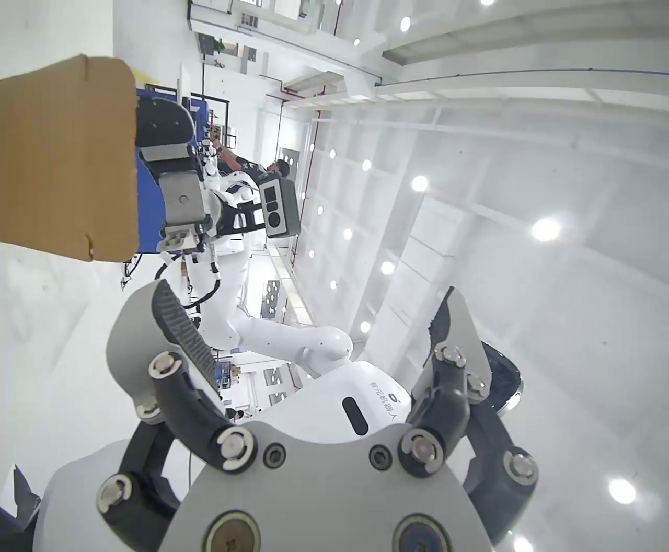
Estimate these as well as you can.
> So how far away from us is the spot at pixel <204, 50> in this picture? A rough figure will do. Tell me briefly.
6.9 meters or so.
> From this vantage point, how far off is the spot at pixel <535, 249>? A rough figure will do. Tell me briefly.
Close to 5.8 meters.
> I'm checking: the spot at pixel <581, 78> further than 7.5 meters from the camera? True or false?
False.
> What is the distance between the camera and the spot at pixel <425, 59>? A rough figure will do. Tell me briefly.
It's roughly 5.9 meters from the lens.
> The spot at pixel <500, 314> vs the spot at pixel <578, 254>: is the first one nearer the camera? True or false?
False.
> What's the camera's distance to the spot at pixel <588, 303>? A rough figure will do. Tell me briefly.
Depth: 4.8 meters.
